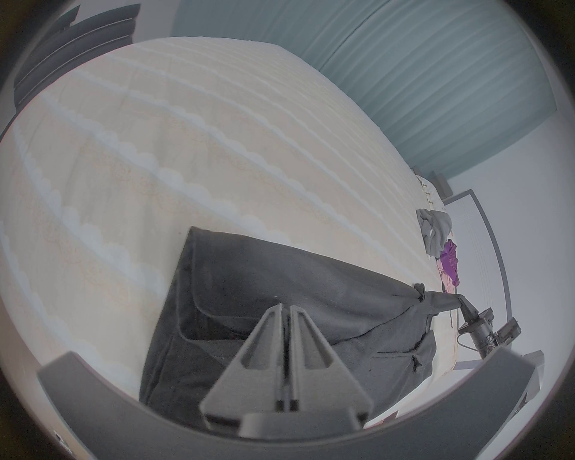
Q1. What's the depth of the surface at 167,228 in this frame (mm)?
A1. Looks like 99 millimeters.

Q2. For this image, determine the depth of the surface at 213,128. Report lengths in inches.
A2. Approximately 5.8 inches.

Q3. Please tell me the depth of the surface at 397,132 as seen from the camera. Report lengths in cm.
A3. 107.8 centimeters.

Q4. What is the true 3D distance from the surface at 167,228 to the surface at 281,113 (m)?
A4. Looks like 0.254 meters.

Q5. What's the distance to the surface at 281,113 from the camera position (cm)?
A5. Depth: 23.1 centimeters.

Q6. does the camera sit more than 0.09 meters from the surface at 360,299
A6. Yes

